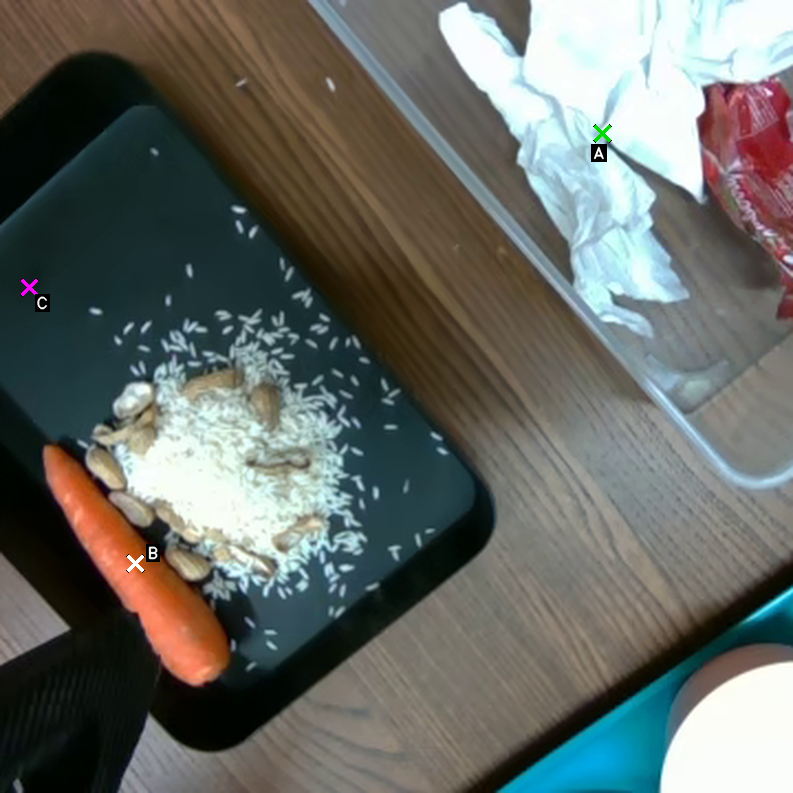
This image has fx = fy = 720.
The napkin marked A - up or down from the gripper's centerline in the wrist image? up
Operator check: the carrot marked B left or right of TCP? left
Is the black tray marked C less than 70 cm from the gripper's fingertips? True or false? true
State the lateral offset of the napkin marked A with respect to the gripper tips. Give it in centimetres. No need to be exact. right 4
